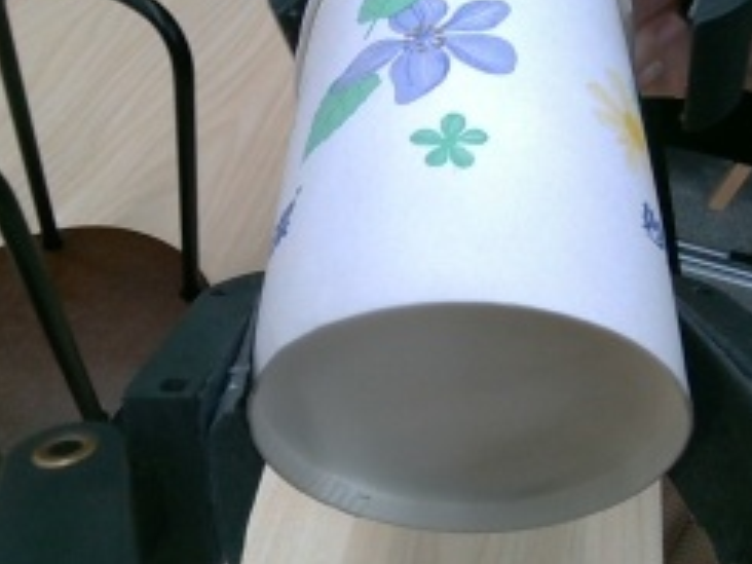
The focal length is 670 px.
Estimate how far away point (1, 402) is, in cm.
22.6
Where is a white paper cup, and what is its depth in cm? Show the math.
Position in the image: (470, 408)
Opposite edges: (278, 218), (658, 218)
Apparent span = 658 - 278 = 380 px
Actual span ≈ 4.3 cm
Depth = focal length * actual span / apparent span = 670 * 4.3 / 380 = 7.6 cm
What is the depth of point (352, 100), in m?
0.08
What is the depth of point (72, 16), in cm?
42.5
